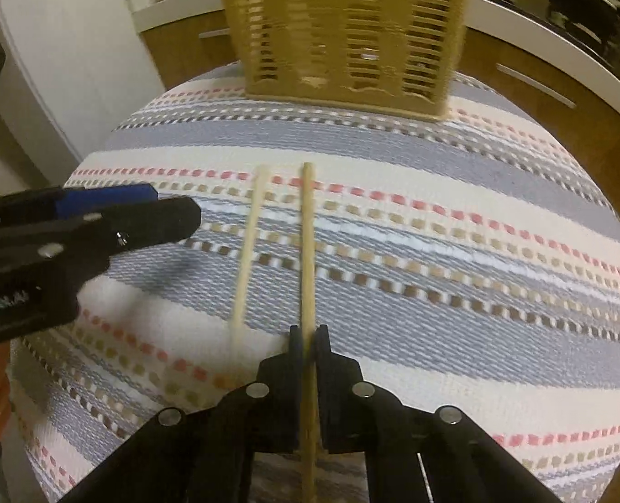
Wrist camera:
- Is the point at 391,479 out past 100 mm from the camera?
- no
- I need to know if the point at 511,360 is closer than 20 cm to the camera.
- yes
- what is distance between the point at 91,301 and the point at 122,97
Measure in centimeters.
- 47.4 cm
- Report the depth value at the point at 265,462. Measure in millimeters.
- 103 mm
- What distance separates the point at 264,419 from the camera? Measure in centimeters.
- 7.0 cm
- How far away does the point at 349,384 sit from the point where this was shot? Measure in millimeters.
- 83 mm
